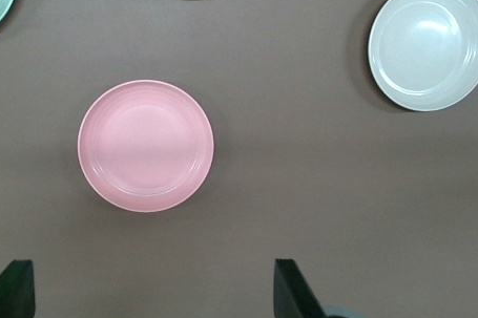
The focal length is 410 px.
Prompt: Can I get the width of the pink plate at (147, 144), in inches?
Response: Something like 7.8 in.

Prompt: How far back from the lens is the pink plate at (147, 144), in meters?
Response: It's 0.619 m away.

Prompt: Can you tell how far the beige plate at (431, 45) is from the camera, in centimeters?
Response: Around 61.8 cm.

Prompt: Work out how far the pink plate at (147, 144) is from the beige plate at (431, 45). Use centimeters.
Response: approx 45.9 cm

